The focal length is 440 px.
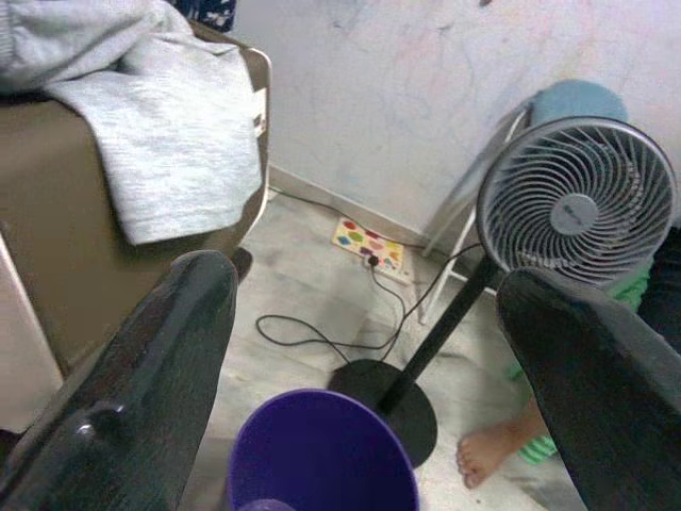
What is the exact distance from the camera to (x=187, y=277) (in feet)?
0.266

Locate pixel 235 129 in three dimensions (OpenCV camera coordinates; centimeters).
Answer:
(-8.0, -9.4, 32.3)

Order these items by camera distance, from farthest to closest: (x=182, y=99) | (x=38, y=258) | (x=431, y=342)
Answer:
(x=431, y=342) → (x=182, y=99) → (x=38, y=258)

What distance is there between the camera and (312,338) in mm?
1199

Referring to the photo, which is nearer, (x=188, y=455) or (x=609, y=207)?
(x=188, y=455)

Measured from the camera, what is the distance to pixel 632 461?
0.063m

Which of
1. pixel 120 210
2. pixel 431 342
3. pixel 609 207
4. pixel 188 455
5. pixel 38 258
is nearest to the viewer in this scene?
pixel 188 455

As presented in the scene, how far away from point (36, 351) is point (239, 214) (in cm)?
15.9

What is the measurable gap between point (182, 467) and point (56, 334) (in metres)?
0.206

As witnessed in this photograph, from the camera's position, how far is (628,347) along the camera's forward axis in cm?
6.5

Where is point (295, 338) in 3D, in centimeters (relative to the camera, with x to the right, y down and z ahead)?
(-12.7, 22.6, 117.5)

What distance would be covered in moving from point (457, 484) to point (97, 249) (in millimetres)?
1046

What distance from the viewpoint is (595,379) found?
0.070m

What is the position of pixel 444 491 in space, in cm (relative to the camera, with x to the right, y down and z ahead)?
(23.8, 55.2, 100.2)

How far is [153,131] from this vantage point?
263 mm

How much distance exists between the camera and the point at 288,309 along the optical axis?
4.080 ft

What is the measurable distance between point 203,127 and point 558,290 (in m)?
0.268

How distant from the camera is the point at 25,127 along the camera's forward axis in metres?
0.207

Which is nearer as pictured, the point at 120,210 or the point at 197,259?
the point at 197,259

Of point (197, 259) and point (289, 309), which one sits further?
point (289, 309)

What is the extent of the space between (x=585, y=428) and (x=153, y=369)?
0.070m

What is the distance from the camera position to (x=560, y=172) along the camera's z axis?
2.011ft

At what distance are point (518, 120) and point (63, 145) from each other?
4.744 feet
